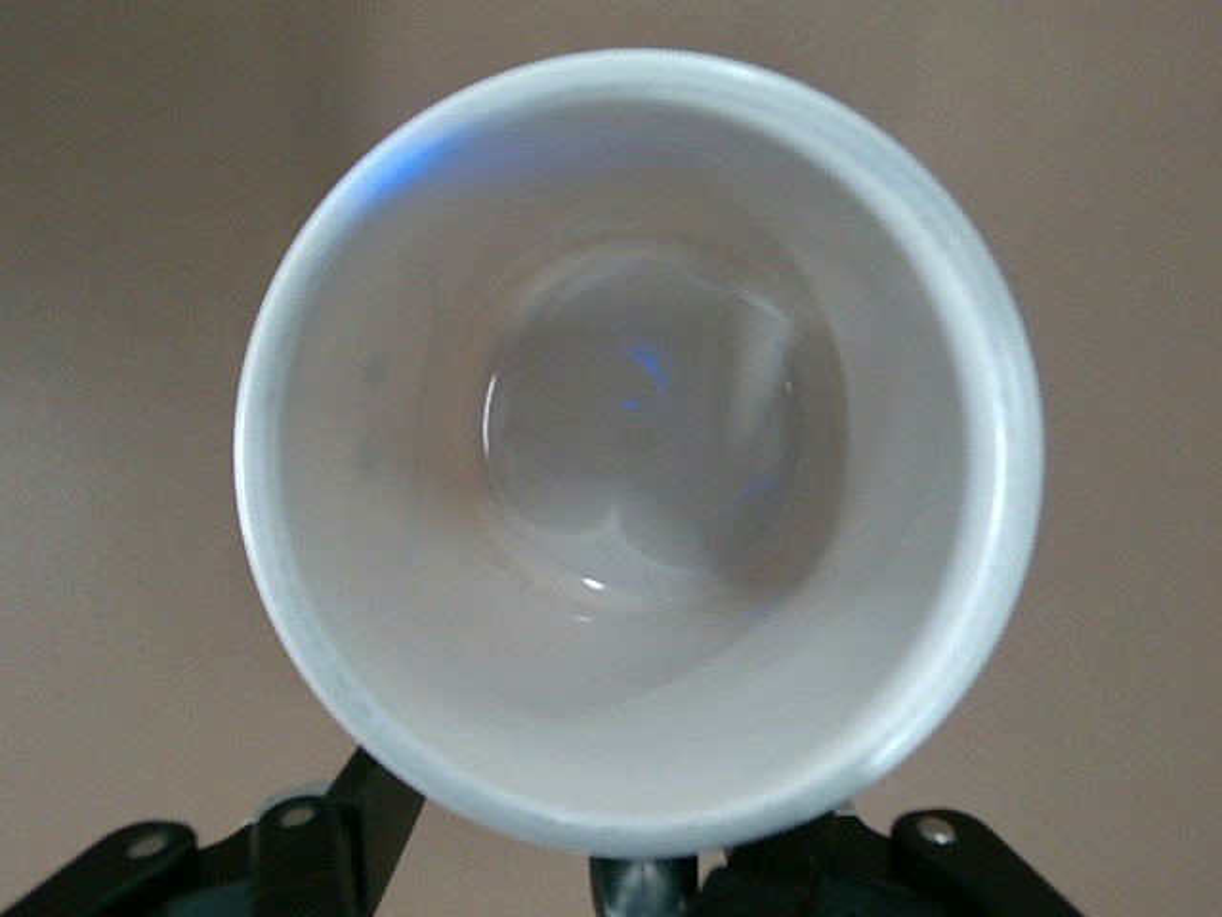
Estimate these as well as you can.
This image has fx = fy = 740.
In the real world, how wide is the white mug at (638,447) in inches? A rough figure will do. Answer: 4 inches
